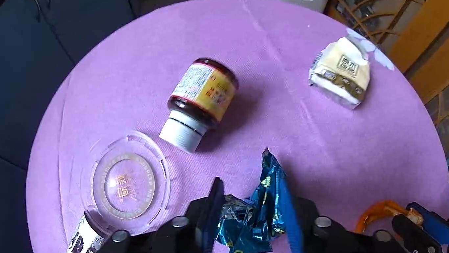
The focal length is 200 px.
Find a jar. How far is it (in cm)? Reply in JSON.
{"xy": [200, 100], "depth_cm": 13.5}
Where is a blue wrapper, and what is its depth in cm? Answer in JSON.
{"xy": [248, 227], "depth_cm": 12.0}
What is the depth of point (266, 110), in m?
0.184
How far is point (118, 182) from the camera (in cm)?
14.2
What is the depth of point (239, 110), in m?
0.180
